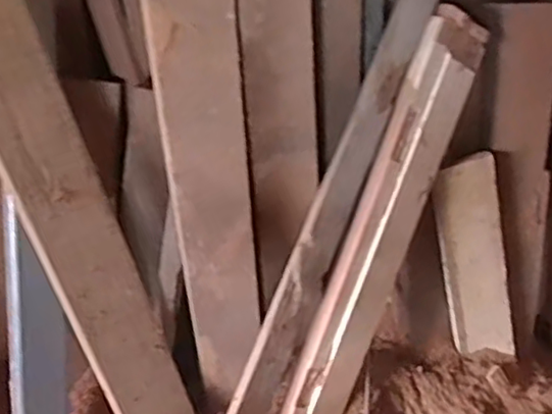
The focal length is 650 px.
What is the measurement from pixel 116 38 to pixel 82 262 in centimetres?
39.9

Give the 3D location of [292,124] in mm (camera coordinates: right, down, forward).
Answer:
(29, -133, 1085)

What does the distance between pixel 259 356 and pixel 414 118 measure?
1.667ft

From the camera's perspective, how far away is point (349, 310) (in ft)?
3.942

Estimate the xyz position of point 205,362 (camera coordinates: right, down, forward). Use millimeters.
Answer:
(-128, 288, 1200)

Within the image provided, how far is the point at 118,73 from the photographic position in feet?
3.909

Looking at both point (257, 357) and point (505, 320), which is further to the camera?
point (505, 320)

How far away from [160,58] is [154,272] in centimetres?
40.6

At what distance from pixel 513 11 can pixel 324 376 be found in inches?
31.10

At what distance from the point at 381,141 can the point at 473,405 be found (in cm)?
62.5

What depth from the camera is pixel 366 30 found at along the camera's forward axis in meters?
1.240

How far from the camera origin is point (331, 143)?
3.997 feet

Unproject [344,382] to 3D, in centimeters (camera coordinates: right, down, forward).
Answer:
(13.3, 34.3, 123.3)

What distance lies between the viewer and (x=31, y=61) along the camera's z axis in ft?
3.088

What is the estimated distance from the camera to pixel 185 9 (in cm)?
90.6

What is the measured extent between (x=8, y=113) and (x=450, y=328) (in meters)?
0.955

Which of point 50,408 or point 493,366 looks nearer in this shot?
point 50,408

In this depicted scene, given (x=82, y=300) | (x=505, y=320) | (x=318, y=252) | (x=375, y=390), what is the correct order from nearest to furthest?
(x=82, y=300), (x=318, y=252), (x=375, y=390), (x=505, y=320)

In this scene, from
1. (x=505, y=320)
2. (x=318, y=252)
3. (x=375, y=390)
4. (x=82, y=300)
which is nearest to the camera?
(x=82, y=300)

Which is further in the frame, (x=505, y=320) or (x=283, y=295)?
(x=505, y=320)

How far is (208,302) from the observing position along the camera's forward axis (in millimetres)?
1136

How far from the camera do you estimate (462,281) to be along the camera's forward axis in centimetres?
135.7

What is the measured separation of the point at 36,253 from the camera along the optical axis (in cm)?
103.1
